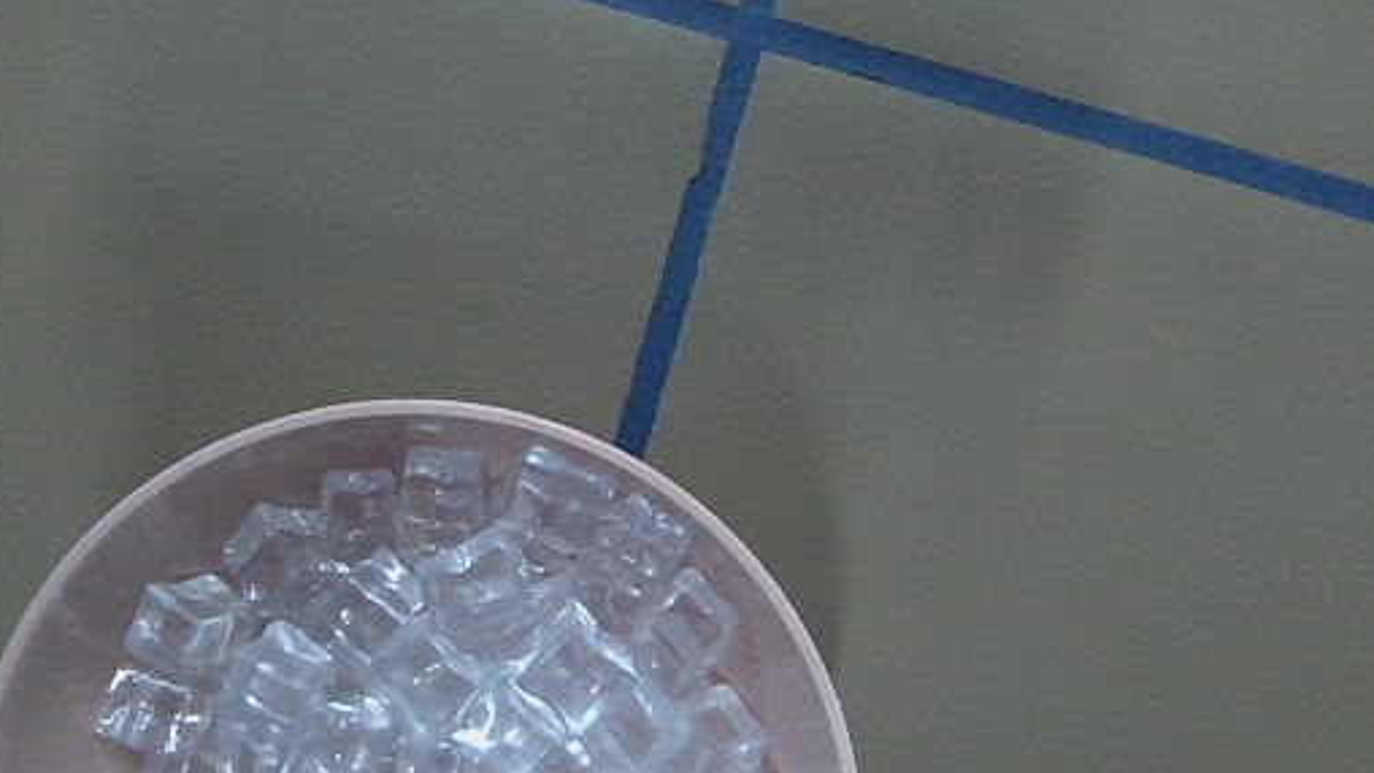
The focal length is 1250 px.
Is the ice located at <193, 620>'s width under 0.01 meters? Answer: no
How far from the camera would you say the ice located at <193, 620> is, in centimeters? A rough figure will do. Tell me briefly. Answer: The ice located at <193, 620> lies at roughly 33 centimeters from the camera.
